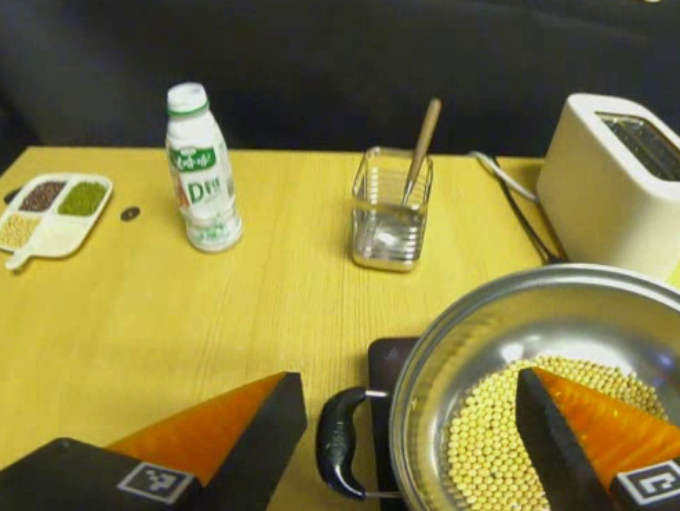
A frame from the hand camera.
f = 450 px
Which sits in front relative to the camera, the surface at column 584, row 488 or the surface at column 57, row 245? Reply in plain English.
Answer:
Depth-wise, of the surface at column 584, row 488 and the surface at column 57, row 245, the nearer is the surface at column 584, row 488.
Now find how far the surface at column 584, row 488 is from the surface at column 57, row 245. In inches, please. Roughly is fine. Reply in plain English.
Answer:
The surface at column 57, row 245 and the surface at column 584, row 488 are 23 inches apart.
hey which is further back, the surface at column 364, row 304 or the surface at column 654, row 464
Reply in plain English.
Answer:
As for the surface at column 364, row 304 and the surface at column 654, row 464, the farther away is the surface at column 364, row 304.
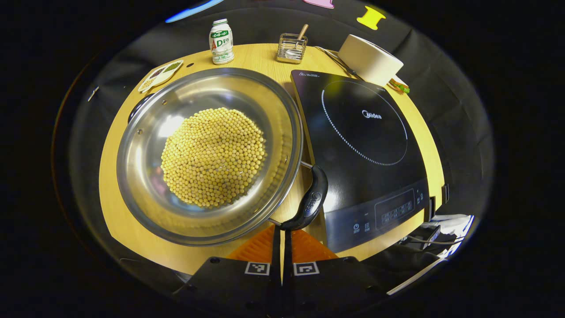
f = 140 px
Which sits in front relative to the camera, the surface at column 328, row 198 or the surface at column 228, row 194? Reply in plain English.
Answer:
Depth-wise, of the surface at column 328, row 198 and the surface at column 228, row 194, the nearer is the surface at column 328, row 198.
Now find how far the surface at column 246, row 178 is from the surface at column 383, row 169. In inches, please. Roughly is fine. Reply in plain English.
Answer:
The surface at column 383, row 169 and the surface at column 246, row 178 are 8 inches apart.
